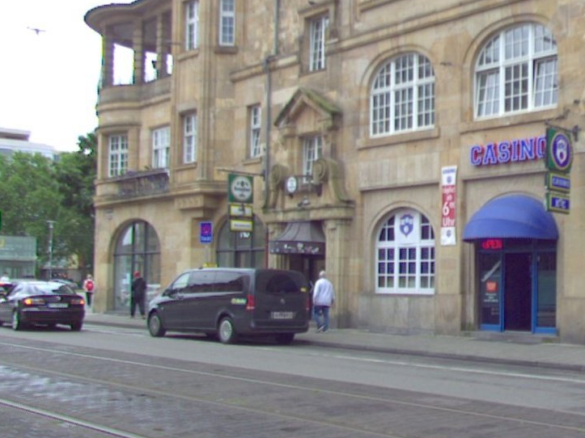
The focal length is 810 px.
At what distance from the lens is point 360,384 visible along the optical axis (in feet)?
39.0

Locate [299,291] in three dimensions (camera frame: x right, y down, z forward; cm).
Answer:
(20, 175, 2041)

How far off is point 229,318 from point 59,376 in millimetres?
8027

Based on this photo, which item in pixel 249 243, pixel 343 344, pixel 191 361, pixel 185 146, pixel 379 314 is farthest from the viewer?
pixel 185 146

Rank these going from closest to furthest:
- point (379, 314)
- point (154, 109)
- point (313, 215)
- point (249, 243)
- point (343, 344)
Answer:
point (343, 344)
point (379, 314)
point (313, 215)
point (249, 243)
point (154, 109)

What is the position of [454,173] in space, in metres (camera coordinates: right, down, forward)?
(4.24, -1.18, 20.99)

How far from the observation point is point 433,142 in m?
21.7

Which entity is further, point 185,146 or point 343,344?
point 185,146

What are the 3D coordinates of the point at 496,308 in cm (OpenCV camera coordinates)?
(515, 221, 1999)

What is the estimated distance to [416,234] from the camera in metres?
22.6

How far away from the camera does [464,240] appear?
63.4 ft

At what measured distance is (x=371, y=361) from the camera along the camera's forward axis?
16250 millimetres

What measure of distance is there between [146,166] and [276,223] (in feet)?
32.5

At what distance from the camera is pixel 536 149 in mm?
18768

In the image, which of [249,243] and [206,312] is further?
[249,243]

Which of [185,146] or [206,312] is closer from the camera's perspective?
[206,312]

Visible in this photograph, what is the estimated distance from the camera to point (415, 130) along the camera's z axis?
74.3 feet

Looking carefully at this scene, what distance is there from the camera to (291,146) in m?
26.6

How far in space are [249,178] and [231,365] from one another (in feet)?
46.6

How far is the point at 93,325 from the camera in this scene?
30.5 metres

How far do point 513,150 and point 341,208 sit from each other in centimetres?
632

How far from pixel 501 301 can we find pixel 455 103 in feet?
17.2

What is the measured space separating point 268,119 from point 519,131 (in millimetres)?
10595
